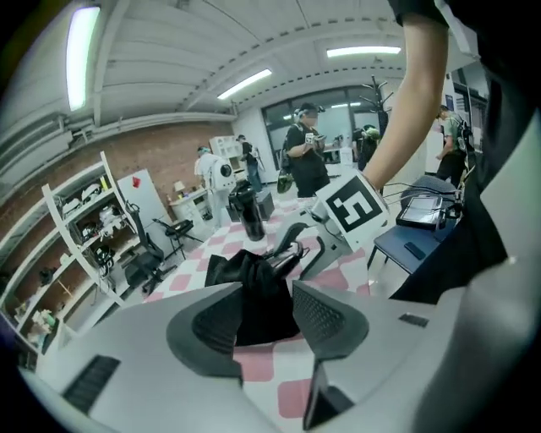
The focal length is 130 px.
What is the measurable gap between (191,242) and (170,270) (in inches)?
30.32

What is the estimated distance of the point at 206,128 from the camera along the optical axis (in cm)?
297.0

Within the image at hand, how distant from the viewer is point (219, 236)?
55.6 centimetres

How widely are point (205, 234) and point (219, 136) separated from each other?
3042 millimetres

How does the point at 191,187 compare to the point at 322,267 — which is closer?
the point at 322,267

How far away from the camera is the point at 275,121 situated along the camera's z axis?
3491 mm

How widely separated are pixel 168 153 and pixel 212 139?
1.323m

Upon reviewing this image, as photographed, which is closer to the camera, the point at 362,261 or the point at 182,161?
the point at 362,261

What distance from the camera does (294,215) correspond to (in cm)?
21.9

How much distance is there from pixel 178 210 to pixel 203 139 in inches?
82.81

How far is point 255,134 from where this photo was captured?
3769 millimetres

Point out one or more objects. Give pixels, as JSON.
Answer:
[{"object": "black cloth bag", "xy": [253, 287]}]

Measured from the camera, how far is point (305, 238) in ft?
1.331

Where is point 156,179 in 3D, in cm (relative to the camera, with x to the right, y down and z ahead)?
(-230.6, -80.9, 208.1)

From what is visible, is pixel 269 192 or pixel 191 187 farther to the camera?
pixel 191 187

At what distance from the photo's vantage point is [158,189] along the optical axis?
2.138 metres

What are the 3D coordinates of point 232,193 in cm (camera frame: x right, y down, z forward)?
(-10.7, -7.7, 37.1)

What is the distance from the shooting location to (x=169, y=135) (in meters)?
2.153
